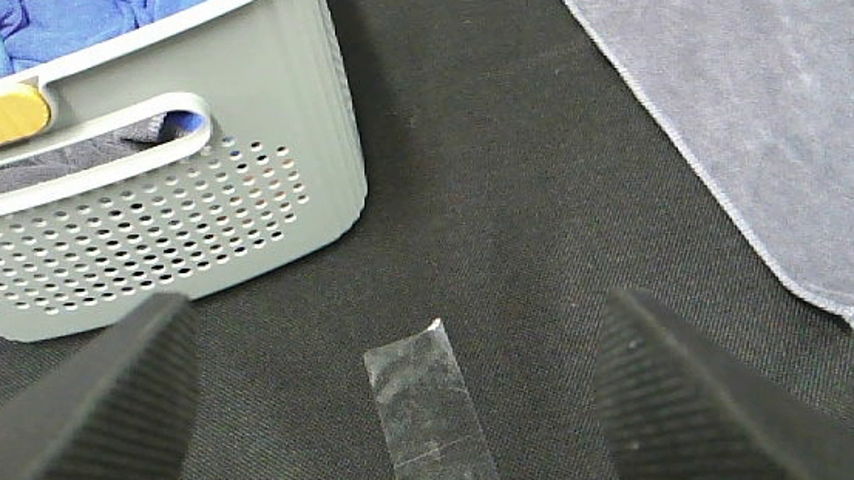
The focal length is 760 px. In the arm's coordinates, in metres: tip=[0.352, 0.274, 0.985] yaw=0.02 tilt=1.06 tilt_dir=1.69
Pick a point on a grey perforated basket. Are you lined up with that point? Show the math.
Grey perforated basket: at (210, 209)
Spot straight below the gripper: below the picture
Offset right in the picture ≈ -0.117 m
Offset up in the picture ≈ 0.160 m
Picture right, in the arm's axes = (cos(yaw), sin(yaw)) = (cos(0.02), sin(0.02)) = (1.000, 0.020)
Picture up, in the arm's axes = (-sin(yaw), cos(yaw)) = (-0.020, 1.000)
Move = offset right × picture right + offset up × picture up = -0.117 × (1.000, 0.020) + 0.160 × (-0.020, 1.000) = (-0.120, 0.158) m
Target = tip + move = (0.352, 0.274) + (-0.120, 0.158) = (0.232, 0.432) m
Length of the move = √((-0.120)² + 0.158²) = 0.198 m
Lined up (within 0.02 m)? 0.198 ≥ 0.02, so no
